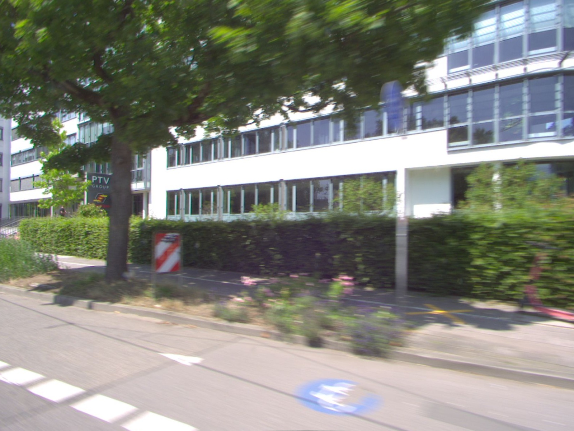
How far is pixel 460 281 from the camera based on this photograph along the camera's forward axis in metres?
7.02

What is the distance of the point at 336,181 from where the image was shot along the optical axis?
71.5 feet

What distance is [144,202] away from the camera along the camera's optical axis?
28773mm

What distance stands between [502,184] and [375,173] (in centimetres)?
619

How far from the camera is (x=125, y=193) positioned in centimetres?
868

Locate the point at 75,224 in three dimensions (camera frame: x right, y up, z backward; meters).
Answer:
(-10.24, -0.43, -17.66)

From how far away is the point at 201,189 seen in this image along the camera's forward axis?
24.5 m

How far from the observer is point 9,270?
1028cm

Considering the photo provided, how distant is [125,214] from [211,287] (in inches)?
105

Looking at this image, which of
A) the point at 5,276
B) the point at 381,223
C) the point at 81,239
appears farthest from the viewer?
the point at 81,239

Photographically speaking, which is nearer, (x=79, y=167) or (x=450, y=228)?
(x=450, y=228)

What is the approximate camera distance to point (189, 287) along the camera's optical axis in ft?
25.7

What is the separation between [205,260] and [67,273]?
3895 mm

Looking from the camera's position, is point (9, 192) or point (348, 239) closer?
point (348, 239)

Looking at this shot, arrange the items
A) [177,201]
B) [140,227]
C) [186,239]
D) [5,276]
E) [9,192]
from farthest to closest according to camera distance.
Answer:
[9,192]
[177,201]
[140,227]
[186,239]
[5,276]

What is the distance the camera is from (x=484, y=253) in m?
6.73

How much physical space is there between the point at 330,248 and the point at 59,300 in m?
6.13

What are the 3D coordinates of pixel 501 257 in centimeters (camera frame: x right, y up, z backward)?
(411, -78, -652)

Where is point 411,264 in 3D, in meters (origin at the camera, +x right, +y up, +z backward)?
(2.78, -1.06, -7.70)

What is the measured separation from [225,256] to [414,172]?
9970 millimetres

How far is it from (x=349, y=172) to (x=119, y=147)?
37.6 ft

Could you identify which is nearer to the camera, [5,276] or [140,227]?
[5,276]

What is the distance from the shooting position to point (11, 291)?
8.92 m
